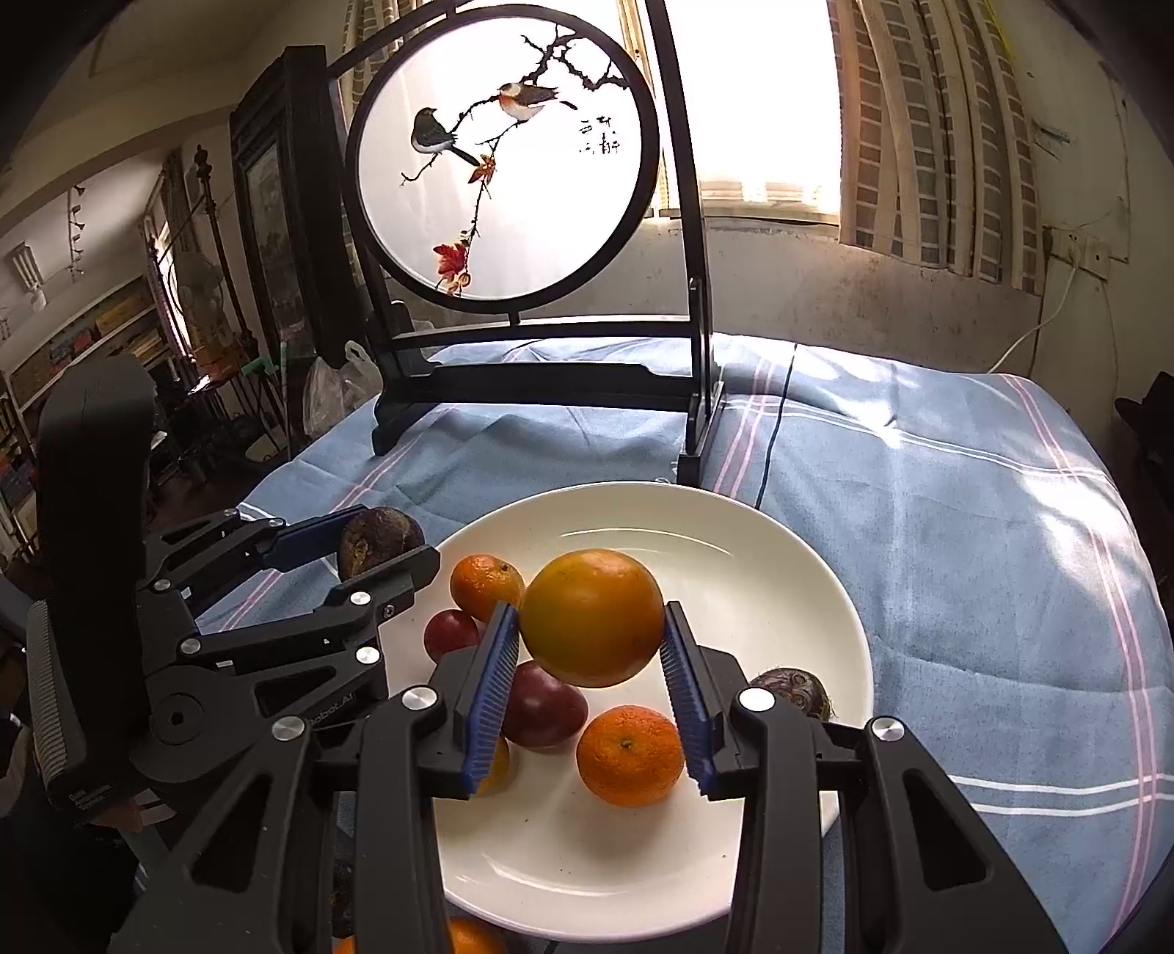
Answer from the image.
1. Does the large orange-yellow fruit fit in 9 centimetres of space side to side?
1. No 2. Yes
2.
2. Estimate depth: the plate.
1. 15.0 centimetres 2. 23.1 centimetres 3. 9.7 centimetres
2.
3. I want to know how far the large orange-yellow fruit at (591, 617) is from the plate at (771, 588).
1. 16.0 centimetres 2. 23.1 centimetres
1.
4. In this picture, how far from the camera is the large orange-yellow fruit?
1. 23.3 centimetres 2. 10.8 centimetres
2.
